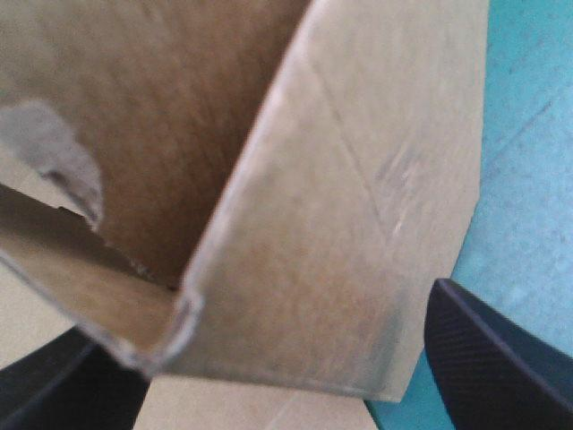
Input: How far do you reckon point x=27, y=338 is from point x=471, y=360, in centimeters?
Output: 30.2 cm
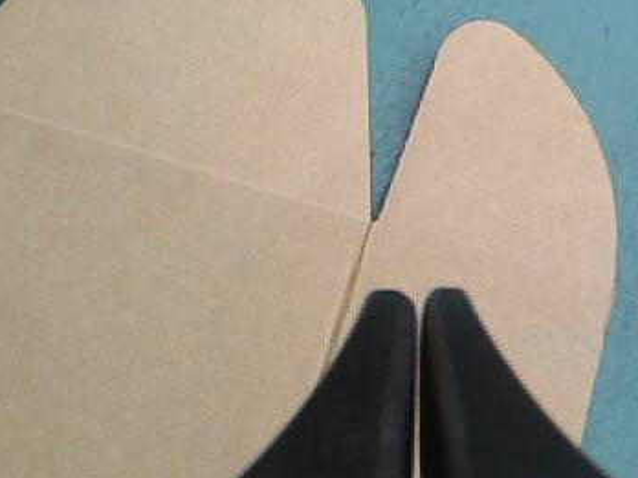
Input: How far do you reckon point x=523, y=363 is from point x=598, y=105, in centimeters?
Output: 11.3 cm
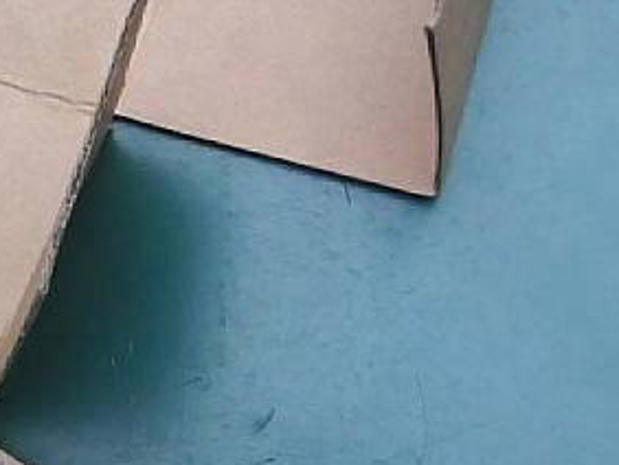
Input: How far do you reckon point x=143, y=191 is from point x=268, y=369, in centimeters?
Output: 6.7 cm
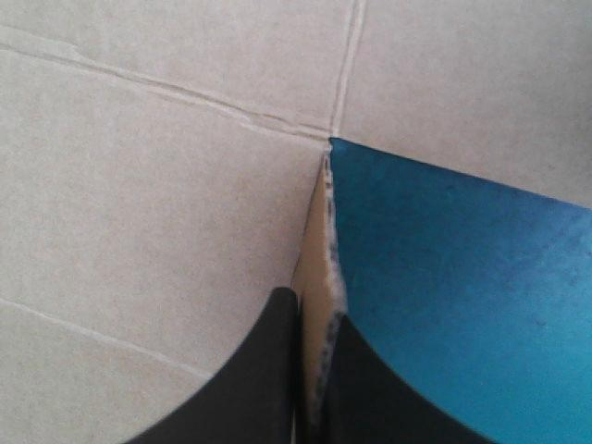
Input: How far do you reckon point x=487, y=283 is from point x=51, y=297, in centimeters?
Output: 16.4 cm
